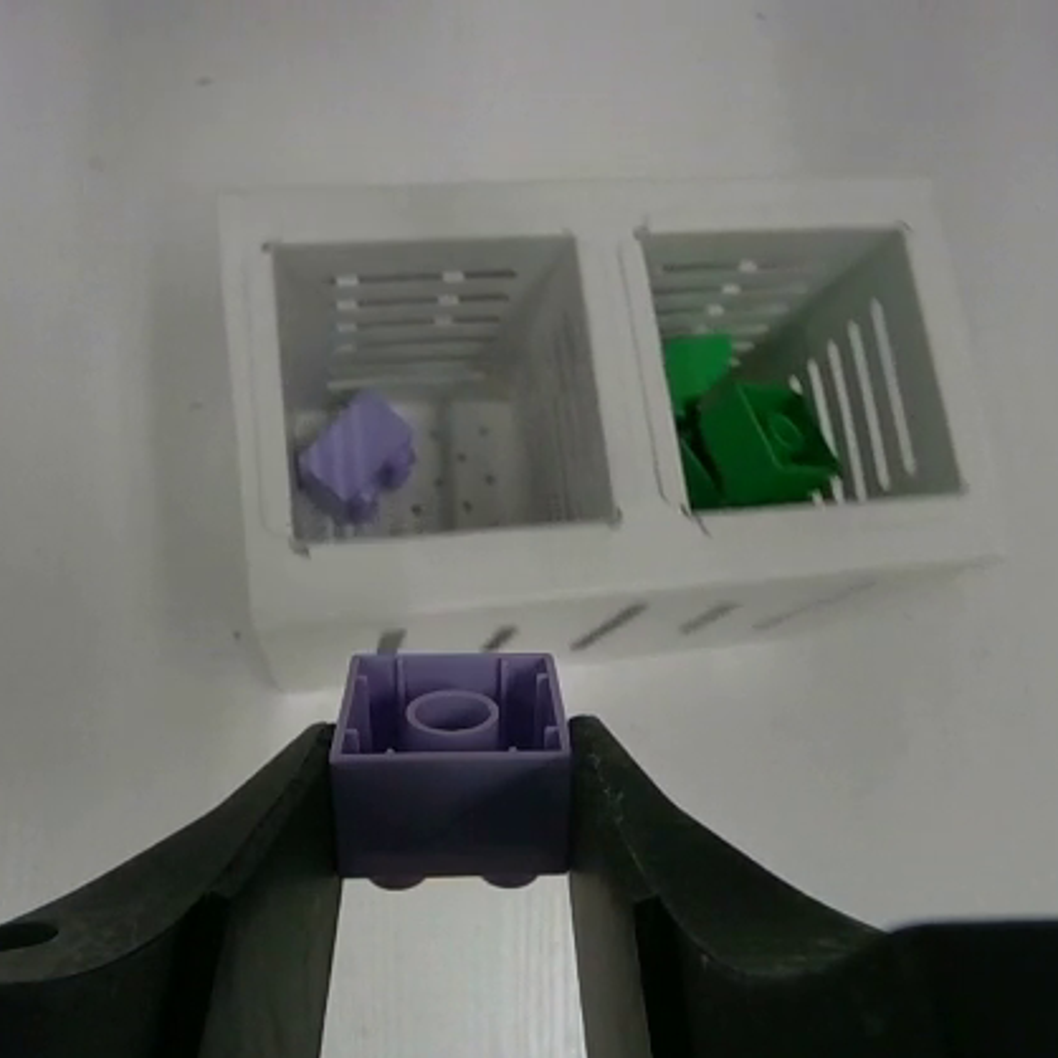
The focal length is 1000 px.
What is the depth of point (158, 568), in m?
0.34
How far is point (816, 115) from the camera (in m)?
0.43
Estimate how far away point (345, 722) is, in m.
0.14
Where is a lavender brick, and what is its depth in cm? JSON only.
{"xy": [355, 461], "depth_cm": 30.3}
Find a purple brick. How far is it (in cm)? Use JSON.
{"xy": [451, 755], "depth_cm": 13.2}
